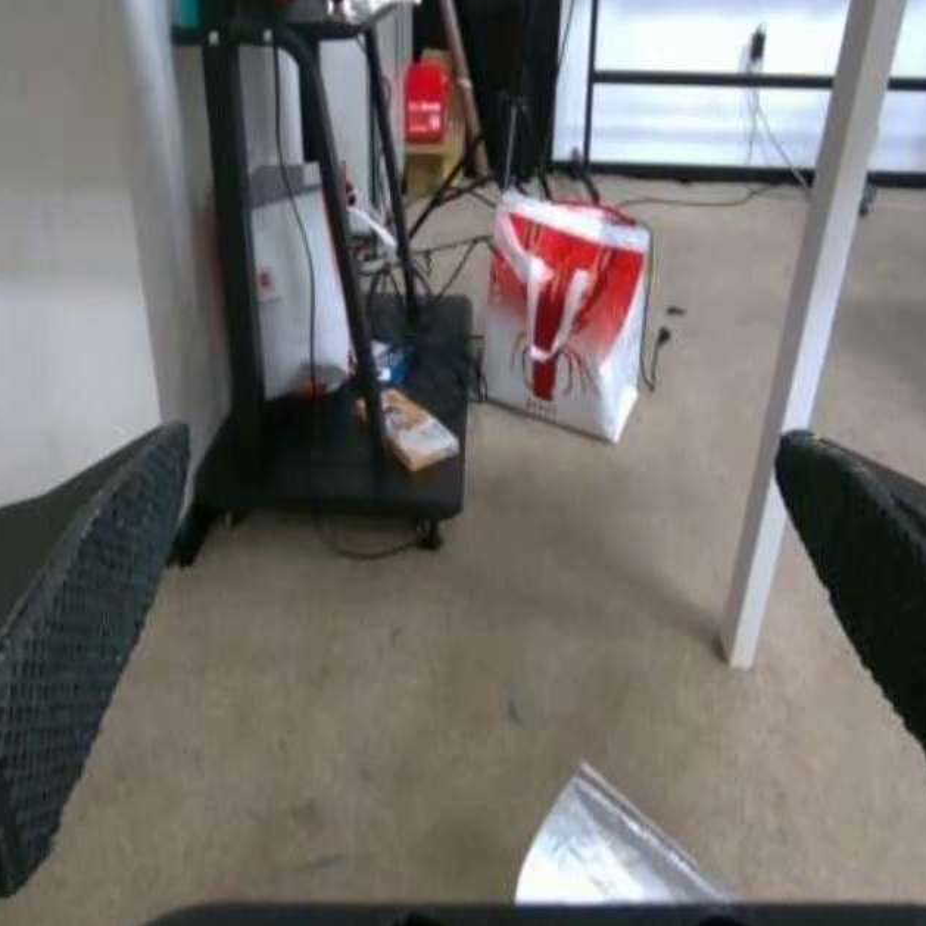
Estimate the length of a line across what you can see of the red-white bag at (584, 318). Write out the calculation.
Physical span ≈ 29.1 cm
Edge pixels: (488, 309), (644, 325)
Span in the image = √((644 − 488)² + (325 − 309)²) = 157 px
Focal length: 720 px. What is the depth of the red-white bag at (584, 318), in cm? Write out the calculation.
Distance = focal length × physical span / span in the image = 720 × 29.1 / 157 = 133.5 cm
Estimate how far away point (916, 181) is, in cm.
273.6
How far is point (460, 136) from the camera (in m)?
2.535
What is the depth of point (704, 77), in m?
2.431
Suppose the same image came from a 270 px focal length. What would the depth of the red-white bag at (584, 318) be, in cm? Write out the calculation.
Distance = focal length × physical span / span in the image = 270 × 29.1 / 157 = 50.0 cm
